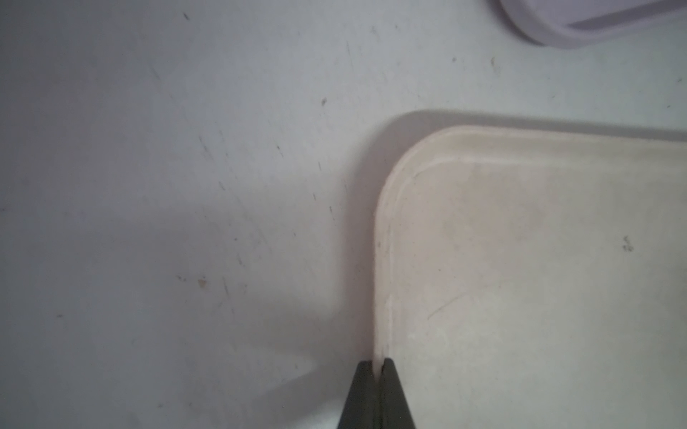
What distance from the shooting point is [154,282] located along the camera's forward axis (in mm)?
85

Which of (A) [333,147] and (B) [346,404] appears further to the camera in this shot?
(A) [333,147]

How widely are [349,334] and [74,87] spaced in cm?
12.5

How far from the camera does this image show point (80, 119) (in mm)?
79

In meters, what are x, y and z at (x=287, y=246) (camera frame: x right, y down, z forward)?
(-0.023, 0.010, 0.091)

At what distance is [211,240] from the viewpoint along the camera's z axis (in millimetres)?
87

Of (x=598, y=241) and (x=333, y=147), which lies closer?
(x=333, y=147)

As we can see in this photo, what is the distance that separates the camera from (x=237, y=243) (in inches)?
3.46

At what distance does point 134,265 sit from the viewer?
0.084m

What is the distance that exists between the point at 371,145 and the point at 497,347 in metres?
0.098

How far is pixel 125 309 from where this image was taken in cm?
8.4

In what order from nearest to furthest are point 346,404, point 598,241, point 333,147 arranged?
point 346,404
point 333,147
point 598,241

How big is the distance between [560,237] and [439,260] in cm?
5.7

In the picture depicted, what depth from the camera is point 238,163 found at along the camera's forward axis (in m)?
0.085

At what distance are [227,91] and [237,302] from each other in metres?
0.071

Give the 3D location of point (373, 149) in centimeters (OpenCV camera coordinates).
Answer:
(0.9, -2.4, 9.1)

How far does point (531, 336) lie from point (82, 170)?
7.24 inches

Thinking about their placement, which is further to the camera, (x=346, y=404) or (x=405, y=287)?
(x=405, y=287)

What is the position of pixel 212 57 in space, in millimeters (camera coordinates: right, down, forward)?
(-47, -52, 82)

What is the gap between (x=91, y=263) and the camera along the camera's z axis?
8.2 centimetres

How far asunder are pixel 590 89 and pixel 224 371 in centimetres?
18.8

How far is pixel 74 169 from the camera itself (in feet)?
0.260

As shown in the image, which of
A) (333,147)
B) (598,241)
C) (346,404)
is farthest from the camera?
(598,241)
